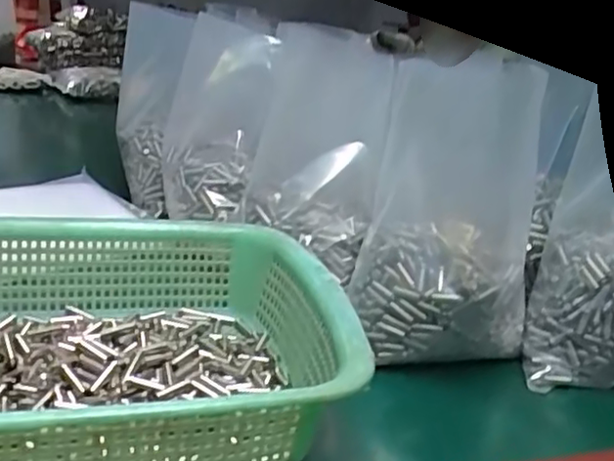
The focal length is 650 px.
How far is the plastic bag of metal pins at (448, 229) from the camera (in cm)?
48.3
